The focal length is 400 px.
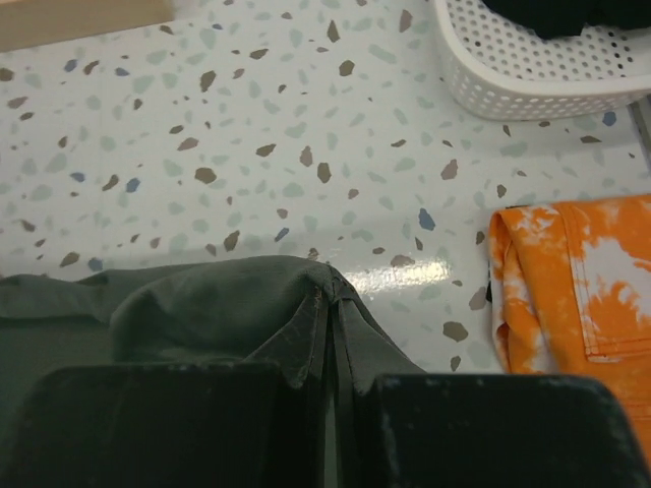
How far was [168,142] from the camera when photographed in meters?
0.39

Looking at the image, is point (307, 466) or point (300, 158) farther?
point (300, 158)

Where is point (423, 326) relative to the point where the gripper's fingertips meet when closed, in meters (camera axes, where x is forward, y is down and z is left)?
(0.189, 0.047, -0.078)

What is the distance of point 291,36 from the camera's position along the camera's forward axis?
40.7cm

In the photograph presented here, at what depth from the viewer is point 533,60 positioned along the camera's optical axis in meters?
0.38

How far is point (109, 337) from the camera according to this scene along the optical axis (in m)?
0.32

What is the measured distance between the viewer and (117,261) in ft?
1.20

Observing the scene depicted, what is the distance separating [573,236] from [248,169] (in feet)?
0.92

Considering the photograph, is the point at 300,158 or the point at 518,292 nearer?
the point at 518,292

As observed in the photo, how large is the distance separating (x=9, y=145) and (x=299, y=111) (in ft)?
0.96

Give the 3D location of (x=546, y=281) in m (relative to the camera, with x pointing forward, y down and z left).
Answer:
(0.294, 0.023, -0.158)

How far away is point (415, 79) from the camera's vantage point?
1.277ft

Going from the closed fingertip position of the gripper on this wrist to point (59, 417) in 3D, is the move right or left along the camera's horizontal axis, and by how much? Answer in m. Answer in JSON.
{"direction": "left", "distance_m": 0.020}

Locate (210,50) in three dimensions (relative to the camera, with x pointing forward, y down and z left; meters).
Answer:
(0.408, -0.206, 0.127)

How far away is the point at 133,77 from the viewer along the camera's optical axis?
1.329 ft

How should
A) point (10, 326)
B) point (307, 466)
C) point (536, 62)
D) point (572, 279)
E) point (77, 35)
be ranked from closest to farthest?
point (307, 466)
point (572, 279)
point (10, 326)
point (536, 62)
point (77, 35)

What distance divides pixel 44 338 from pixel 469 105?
41.3 cm

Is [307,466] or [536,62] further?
[536,62]

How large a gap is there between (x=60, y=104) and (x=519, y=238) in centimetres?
45.4

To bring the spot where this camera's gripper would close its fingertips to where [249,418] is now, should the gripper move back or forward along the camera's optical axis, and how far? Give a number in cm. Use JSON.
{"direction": "back", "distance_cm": 11.8}

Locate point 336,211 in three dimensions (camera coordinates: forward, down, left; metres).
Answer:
(0.364, -0.035, -0.002)

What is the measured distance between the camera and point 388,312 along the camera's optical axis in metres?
0.34

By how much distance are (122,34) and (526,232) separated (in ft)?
1.45

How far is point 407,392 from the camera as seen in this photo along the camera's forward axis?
0.106 ft

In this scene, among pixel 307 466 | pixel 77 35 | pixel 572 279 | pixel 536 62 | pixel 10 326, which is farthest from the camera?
pixel 77 35

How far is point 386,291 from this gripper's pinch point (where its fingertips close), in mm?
204

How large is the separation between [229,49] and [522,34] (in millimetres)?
292
